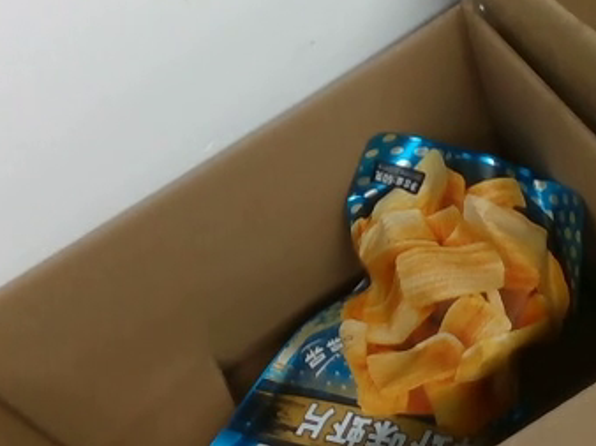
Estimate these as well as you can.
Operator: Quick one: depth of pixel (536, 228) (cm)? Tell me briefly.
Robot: Close to 52.0 centimetres.
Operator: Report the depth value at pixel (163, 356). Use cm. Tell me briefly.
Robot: Pixel (163, 356) sits about 58.1 centimetres away.
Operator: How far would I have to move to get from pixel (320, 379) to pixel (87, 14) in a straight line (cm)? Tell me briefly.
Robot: Roughly 20.5 centimetres.
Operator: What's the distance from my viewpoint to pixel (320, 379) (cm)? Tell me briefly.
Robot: Its depth is about 53.4 centimetres.
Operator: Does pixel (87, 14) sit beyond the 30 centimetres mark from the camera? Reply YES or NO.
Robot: YES
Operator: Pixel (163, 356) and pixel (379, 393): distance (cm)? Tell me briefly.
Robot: Somewhere around 13.3 centimetres.
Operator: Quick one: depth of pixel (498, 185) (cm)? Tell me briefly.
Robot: Roughly 51.8 centimetres from the viewpoint.
